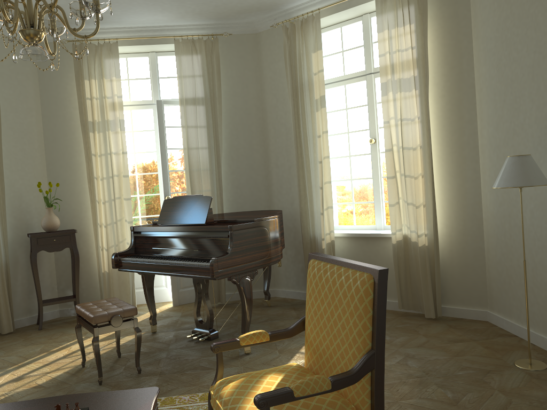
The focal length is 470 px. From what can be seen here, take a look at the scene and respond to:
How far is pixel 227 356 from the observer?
4.17 metres

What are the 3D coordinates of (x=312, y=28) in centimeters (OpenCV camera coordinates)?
(44, -203, 544)

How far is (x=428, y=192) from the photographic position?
477cm

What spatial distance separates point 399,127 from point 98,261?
3966 millimetres

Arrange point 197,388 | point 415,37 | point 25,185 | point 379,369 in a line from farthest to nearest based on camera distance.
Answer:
1. point 25,185
2. point 415,37
3. point 197,388
4. point 379,369

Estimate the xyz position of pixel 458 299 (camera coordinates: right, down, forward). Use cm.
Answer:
(187, 96, 480)

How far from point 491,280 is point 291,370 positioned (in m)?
3.03

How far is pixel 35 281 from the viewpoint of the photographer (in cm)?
549

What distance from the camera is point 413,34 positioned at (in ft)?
15.4

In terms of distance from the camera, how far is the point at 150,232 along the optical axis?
4.83 meters

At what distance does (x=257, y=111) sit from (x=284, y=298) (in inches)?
97.8

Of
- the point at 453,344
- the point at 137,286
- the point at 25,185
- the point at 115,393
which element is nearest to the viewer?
the point at 115,393

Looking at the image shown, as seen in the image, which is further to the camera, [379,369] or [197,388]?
[197,388]

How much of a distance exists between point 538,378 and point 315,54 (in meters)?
3.86

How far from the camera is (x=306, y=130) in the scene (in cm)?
566

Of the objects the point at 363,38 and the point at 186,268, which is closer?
the point at 186,268

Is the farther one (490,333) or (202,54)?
(202,54)

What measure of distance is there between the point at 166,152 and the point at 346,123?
234 centimetres

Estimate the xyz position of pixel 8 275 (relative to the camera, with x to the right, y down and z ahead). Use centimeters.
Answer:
(-306, 82, 548)

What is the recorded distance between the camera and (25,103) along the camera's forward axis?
5.84m

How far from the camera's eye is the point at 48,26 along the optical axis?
98.2 inches

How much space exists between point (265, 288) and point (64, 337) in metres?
2.30

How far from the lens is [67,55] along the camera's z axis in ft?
19.7
